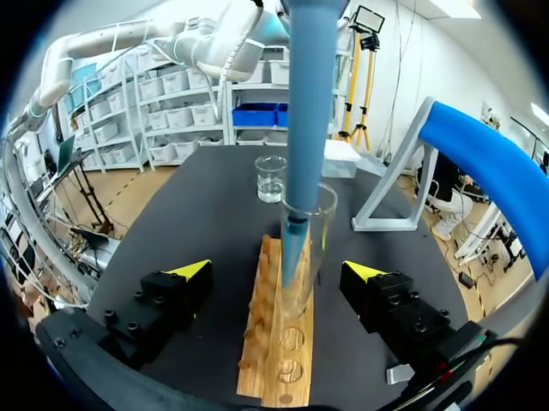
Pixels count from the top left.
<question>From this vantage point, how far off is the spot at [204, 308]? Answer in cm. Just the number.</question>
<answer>20.1</answer>
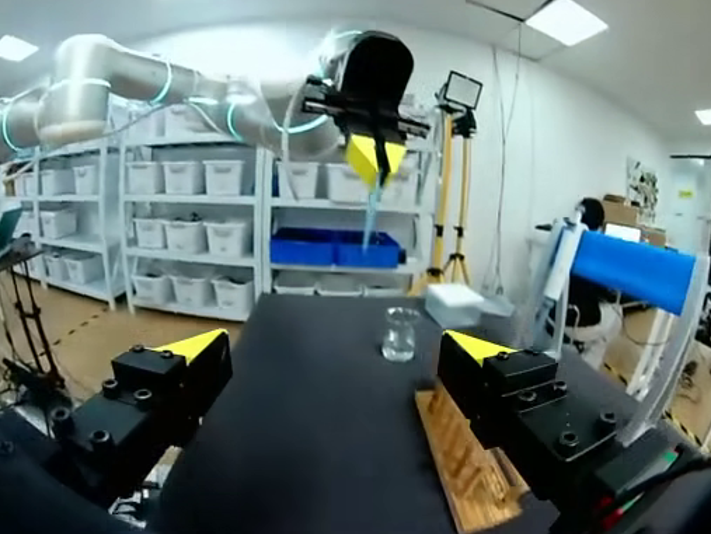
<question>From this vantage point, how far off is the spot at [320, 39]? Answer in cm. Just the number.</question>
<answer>199.1</answer>
